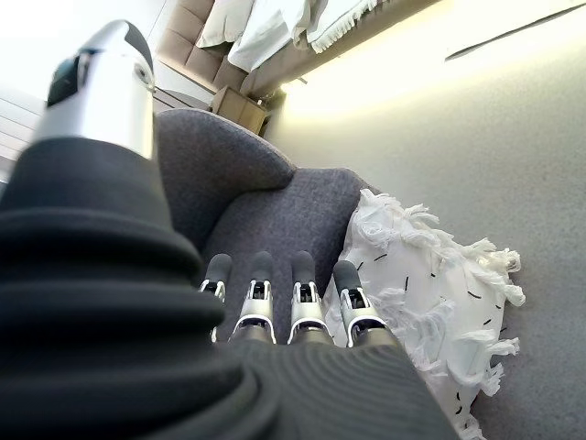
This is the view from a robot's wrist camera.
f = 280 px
Work out which of the cushion at (430, 302) and the spot at (165, 61) is closer to the camera.
A: the cushion at (430, 302) B: the spot at (165, 61)
=> A
Is it the spot at (273, 38) or the spot at (235, 80) that's farther from the camera?
A: the spot at (235, 80) B: the spot at (273, 38)
=> A
Length of the straight line joining the spot at (393, 38) and the cushion at (430, 302)?
A: 0.48 m B: 0.24 m C: 0.94 m
=> C
between the spot at (555, 302) and the spot at (171, 94) which is further from camera
A: the spot at (171, 94) B: the spot at (555, 302)
=> A
